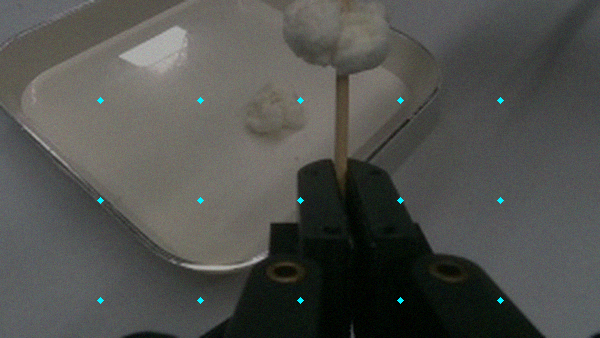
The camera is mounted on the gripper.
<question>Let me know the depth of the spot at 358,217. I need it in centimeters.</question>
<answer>8.7</answer>
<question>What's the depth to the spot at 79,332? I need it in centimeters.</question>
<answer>13.8</answer>
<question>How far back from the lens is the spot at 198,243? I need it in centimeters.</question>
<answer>16.0</answer>
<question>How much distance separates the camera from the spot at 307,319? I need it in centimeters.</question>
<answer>6.1</answer>
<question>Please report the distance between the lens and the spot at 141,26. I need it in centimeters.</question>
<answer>23.2</answer>
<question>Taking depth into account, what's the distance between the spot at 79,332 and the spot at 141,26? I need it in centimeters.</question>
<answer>15.5</answer>
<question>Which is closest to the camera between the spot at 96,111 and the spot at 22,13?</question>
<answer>spot at 96,111</answer>
